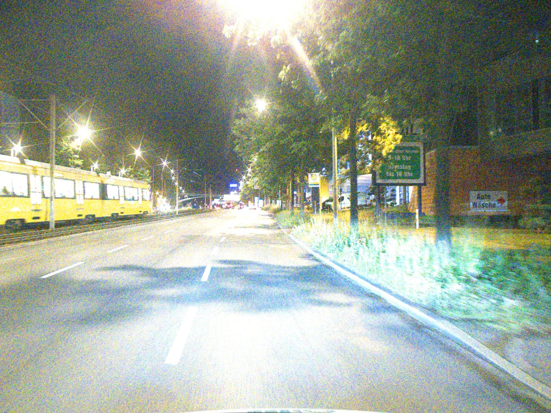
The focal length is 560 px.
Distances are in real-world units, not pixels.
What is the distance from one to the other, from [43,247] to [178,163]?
2342 inches

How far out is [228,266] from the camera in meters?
14.2

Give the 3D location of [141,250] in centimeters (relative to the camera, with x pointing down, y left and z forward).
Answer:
(138, 445, 1835)

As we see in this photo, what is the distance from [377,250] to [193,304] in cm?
589

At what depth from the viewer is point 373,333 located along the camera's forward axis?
6911 millimetres

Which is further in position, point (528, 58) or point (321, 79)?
point (321, 79)

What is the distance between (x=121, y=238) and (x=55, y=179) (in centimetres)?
1006

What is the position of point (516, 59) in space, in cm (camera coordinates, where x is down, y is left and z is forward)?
(-290, -496, 1157)

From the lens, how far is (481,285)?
8722mm

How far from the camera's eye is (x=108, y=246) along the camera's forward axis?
19.4 meters

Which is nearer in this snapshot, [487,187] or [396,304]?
[396,304]

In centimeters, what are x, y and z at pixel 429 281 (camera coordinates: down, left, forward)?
(117, -252, 914)

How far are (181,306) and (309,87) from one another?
12.3 m

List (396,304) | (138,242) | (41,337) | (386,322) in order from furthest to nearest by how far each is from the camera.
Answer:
1. (138,242)
2. (396,304)
3. (386,322)
4. (41,337)

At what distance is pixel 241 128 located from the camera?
40.2 meters

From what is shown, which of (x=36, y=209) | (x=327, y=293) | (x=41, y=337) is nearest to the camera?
(x=41, y=337)

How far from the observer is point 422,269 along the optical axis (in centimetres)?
1014

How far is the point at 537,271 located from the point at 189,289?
20.7 ft

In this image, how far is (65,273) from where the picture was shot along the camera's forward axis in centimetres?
1200

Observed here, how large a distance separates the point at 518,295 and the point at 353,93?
1006 centimetres

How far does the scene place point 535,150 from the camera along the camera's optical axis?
122ft

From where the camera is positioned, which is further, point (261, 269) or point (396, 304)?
point (261, 269)

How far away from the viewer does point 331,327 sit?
23.7ft
